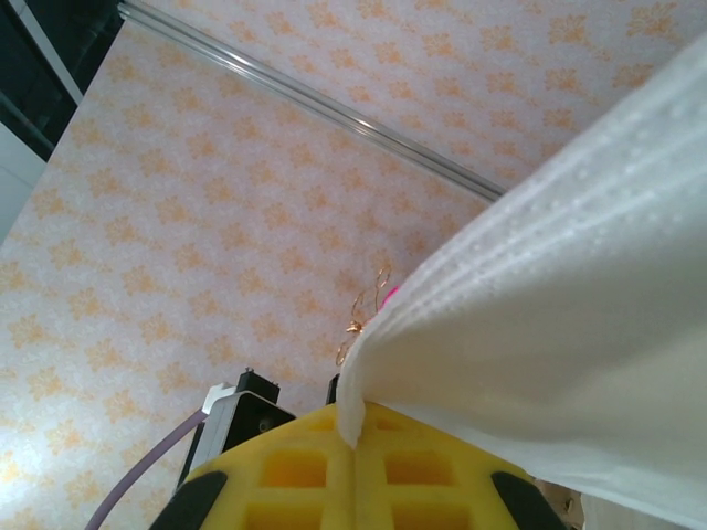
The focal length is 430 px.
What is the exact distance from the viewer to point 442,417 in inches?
3.98

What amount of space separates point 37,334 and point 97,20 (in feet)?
10.077

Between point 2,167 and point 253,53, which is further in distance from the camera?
point 2,167

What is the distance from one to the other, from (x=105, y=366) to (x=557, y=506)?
75.4 centimetres

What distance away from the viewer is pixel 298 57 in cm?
81.6

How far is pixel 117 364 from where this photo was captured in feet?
2.481

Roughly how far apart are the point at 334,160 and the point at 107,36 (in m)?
2.962

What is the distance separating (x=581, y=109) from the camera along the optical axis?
27.69 inches

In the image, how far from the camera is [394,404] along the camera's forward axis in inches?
3.64

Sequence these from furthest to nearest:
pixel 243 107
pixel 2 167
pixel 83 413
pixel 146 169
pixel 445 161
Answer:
pixel 2 167
pixel 445 161
pixel 243 107
pixel 146 169
pixel 83 413

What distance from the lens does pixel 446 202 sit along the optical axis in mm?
1004

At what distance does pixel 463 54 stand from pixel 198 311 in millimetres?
640

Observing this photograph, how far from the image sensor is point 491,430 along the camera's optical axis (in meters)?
0.108

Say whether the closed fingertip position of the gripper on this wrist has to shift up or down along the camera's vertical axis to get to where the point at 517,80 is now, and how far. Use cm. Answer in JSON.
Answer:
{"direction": "up", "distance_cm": 32.7}

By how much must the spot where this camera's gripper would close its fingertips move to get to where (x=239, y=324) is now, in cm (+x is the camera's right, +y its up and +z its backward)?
(-22.8, -8.5, -73.4)

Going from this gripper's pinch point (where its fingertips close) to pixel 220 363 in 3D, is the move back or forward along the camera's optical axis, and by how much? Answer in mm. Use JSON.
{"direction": "forward", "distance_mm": 716}

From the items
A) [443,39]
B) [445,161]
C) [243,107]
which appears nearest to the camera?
[443,39]

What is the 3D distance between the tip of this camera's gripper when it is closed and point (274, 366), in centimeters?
78.2

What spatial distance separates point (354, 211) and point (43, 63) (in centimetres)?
257.0

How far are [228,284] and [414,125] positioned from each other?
499 millimetres

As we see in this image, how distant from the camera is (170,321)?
79.0 centimetres

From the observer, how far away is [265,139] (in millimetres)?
880

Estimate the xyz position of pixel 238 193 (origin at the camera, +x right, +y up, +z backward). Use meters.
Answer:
(-0.237, 0.133, -0.851)

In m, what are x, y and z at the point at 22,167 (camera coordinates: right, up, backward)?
(-2.003, 0.562, -2.553)

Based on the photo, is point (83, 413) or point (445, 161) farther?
point (445, 161)

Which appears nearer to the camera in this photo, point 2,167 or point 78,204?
point 78,204

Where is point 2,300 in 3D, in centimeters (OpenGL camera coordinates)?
(-59.2, -6.6, -71.3)
